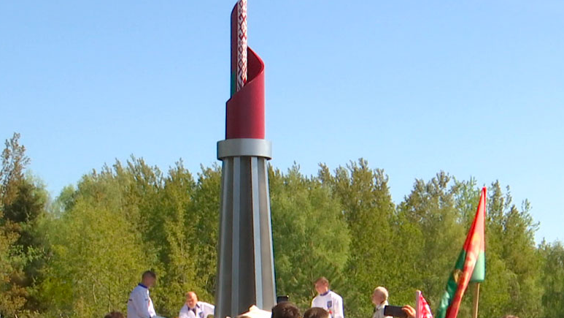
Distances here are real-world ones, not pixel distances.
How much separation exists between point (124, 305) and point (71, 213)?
12230mm

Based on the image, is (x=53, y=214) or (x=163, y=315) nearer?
(x=163, y=315)

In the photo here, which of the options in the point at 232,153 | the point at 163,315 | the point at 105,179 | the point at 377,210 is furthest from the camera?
the point at 105,179

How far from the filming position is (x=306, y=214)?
146 ft

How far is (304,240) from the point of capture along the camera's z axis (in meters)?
43.6

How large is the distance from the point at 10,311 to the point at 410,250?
16282 mm

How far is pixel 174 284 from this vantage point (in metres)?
38.7

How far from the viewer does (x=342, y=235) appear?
44.5 meters

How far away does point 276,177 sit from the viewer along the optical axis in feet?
154

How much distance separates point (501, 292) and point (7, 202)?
21018 mm

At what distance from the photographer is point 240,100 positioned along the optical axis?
2077 cm

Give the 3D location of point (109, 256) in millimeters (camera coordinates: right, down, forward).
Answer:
(-6065, 3444, 39447)

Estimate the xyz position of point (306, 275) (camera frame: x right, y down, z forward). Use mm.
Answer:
(925, 4486, 42966)

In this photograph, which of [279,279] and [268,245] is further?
[279,279]

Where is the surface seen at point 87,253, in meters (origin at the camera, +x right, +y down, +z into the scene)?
(-7.12, 3.44, 40.92)

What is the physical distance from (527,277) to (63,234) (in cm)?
2142

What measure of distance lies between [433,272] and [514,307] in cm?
560

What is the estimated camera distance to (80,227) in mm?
43454

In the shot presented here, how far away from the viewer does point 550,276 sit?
5588 centimetres

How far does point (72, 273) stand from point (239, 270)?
23.4 meters

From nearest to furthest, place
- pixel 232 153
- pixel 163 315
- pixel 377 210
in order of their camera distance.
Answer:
pixel 232 153 < pixel 163 315 < pixel 377 210

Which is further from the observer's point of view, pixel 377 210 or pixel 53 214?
pixel 53 214

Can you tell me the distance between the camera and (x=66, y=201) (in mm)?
60624
